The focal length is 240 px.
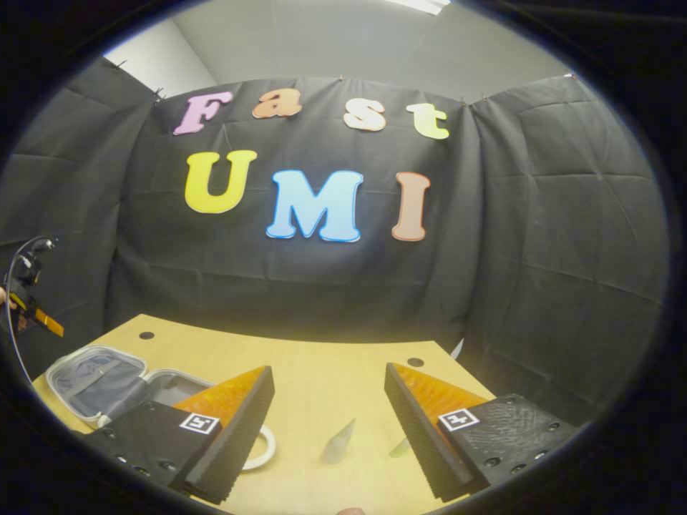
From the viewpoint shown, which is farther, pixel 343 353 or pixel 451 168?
pixel 451 168

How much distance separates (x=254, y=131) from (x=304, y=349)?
98.3cm

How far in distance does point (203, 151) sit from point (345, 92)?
0.72 m

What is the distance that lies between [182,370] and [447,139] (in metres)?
1.40

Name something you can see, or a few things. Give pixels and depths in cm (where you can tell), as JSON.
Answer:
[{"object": "table", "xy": [313, 372], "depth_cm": 52.7}, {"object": "suitcase", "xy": [99, 383]}, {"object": "handle", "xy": [262, 445]}]

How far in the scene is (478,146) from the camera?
33.14 inches

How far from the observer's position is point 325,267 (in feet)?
2.71

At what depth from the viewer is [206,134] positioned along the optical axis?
2.470 ft

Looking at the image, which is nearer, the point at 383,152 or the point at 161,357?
the point at 161,357

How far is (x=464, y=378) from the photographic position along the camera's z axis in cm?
50.5

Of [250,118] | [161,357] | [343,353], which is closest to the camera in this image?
[161,357]

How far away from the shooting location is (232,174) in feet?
2.57

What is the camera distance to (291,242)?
81.3cm

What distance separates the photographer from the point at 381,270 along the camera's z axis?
846 mm

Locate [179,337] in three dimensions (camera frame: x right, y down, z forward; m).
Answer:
(-0.512, 0.287, 0.543)

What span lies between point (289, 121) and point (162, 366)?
43.26 inches

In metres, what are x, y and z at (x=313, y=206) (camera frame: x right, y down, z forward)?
(-0.110, -0.214, 0.817)

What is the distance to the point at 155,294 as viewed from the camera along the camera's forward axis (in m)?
0.75
